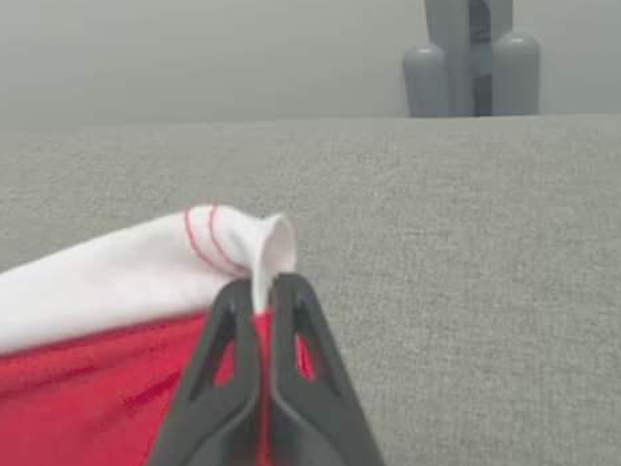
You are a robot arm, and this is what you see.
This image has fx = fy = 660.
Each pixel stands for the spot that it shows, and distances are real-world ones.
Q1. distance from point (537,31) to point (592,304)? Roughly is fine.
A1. 399 millimeters

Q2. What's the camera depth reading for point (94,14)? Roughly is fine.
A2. 640 millimeters

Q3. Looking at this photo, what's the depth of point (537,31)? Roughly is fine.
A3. 575 millimeters

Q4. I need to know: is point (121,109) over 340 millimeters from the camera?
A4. yes

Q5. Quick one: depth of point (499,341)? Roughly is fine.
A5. 235 millimeters

